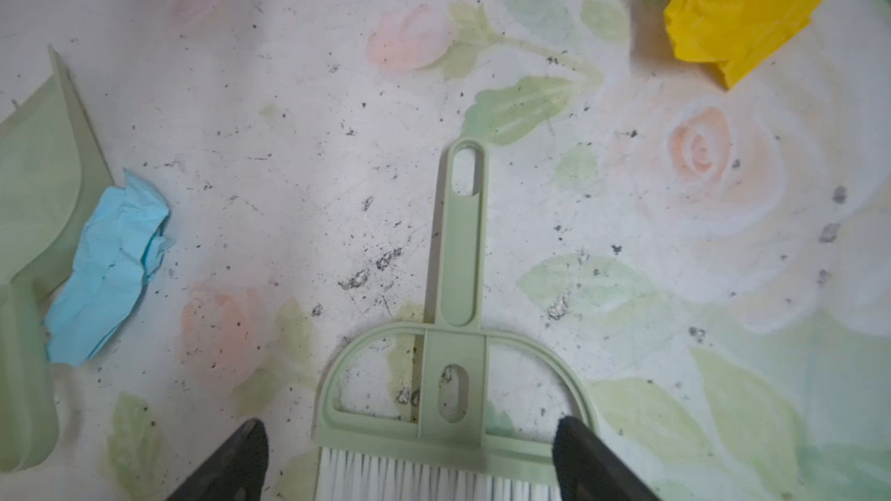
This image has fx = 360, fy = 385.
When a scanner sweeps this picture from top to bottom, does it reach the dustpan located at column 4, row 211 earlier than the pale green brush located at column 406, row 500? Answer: yes
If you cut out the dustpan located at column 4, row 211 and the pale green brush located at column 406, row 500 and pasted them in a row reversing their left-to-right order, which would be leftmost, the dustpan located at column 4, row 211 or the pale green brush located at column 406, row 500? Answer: the pale green brush
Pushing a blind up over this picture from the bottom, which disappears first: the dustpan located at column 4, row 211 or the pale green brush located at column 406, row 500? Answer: the pale green brush
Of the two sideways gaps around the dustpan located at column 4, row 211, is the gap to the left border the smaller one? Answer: yes
